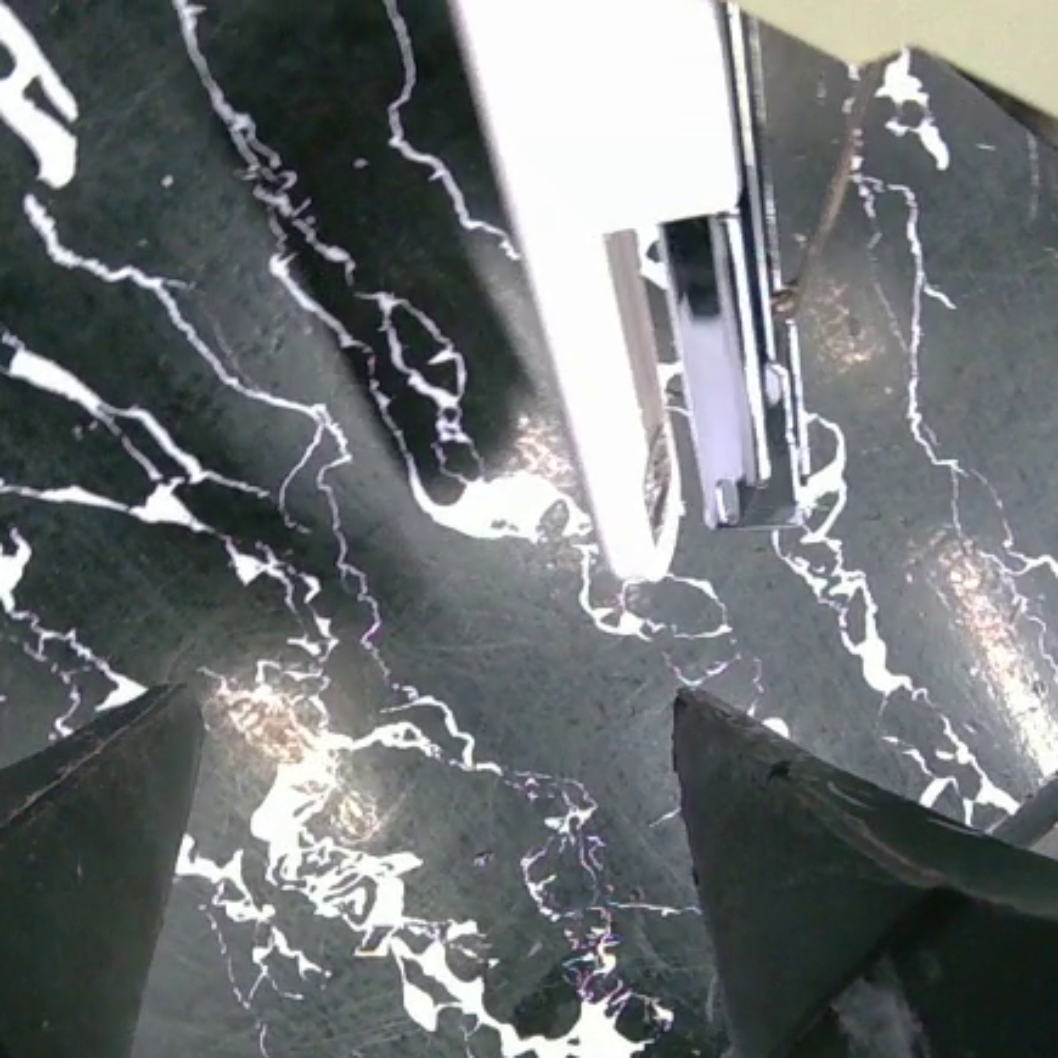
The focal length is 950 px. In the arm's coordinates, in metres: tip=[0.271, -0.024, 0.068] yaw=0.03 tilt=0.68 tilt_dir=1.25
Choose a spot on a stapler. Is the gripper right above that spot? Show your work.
Stapler: pixel (626, 127)
Spot straight below the gripper: (360, 619)
Error right in the picture ≈ 0.014 m
Error up in the picture ≈ 0.081 m
Picture right, in the arm's axes = (cos(yaw), sin(yaw)) = (cos(0.03), sin(0.03)) = (1.000, 0.030)
Picture up, in the arm's axes = (-sin(yaw), cos(yaw)) = (-0.030, 1.000)
Move = error right × picture right + error up × picture up = 0.014 × (1.000, 0.030) + 0.081 × (-0.030, 1.000) = (0.012, 0.081) m
New position = tip + move = (0.271, -0.024) + (0.012, 0.081) = (0.283, 0.057) m
Length of the move = √(0.012² + 0.081²) = 0.082 m
Lined up (within 0.02 m)? 0.082 ≥ 0.02, so no
